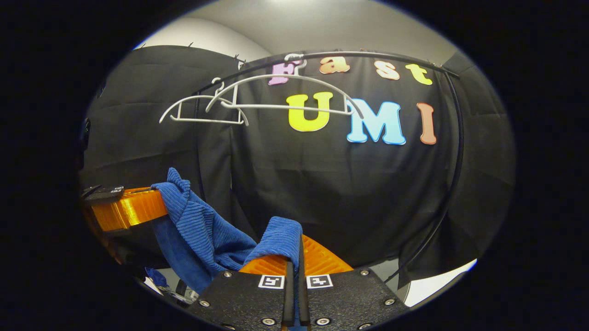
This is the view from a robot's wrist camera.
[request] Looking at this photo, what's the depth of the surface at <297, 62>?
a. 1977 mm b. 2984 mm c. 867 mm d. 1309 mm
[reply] c.
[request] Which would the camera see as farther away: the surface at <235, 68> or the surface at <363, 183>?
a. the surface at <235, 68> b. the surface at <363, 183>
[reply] a.
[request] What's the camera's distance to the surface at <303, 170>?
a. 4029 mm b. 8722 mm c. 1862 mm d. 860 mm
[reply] d.
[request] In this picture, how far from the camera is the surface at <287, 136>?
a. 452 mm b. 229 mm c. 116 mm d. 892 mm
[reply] d.
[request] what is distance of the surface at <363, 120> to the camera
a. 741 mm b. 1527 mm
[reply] a.
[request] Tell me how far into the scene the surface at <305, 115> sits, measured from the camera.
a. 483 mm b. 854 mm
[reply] b.
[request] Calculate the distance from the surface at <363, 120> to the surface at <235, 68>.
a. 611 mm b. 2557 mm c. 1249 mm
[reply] c.
